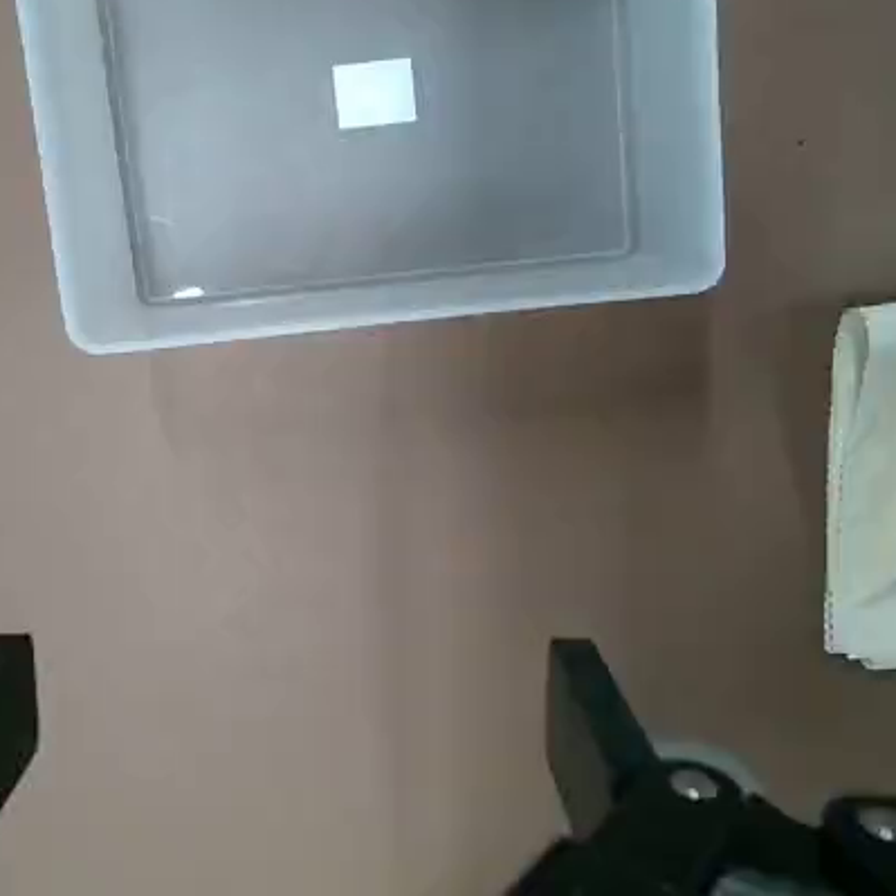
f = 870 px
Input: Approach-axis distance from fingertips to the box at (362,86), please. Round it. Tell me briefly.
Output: The box: 38 centimetres.
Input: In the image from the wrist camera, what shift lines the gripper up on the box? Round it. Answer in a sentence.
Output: Go 1 centimetre right and 17 centimetres up.
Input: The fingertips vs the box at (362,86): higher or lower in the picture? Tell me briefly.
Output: In the picture, the fingertips appear lower than the box at (362,86).
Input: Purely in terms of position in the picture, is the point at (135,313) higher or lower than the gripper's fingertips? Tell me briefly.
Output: The point at (135,313) is higher in the picture.
